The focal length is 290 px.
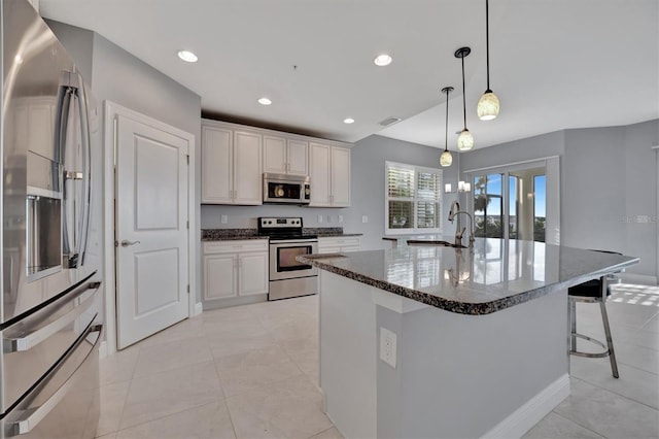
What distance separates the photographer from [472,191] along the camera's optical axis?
670 cm

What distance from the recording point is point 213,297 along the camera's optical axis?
3.48 m

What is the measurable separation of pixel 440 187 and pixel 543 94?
9.92 feet

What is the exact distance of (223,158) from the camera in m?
3.69

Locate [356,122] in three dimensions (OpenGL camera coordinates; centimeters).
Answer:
(39, 141, -413)

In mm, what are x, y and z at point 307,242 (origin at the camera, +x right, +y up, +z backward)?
(-318, -333, -4113)

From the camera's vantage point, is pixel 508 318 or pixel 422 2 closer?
pixel 508 318

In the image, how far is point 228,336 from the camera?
2680 mm

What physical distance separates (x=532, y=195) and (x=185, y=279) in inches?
246

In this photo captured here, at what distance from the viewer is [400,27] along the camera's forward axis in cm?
212

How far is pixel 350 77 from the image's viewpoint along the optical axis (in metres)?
2.87

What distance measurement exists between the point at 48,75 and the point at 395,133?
17.1 feet

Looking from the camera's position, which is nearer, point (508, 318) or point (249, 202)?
point (508, 318)

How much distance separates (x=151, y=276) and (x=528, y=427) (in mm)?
3012

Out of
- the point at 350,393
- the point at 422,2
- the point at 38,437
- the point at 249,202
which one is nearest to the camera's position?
the point at 38,437

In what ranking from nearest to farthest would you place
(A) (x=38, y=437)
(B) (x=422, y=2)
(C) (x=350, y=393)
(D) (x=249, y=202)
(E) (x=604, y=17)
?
1. (A) (x=38, y=437)
2. (C) (x=350, y=393)
3. (B) (x=422, y=2)
4. (E) (x=604, y=17)
5. (D) (x=249, y=202)

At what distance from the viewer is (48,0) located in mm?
1887

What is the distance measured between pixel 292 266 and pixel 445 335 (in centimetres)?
305

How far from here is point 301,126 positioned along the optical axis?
430 centimetres

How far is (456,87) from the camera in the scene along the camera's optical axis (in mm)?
3043

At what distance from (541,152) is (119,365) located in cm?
692

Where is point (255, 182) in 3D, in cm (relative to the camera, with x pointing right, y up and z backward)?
(-102, 50, -394)

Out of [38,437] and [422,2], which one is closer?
[38,437]
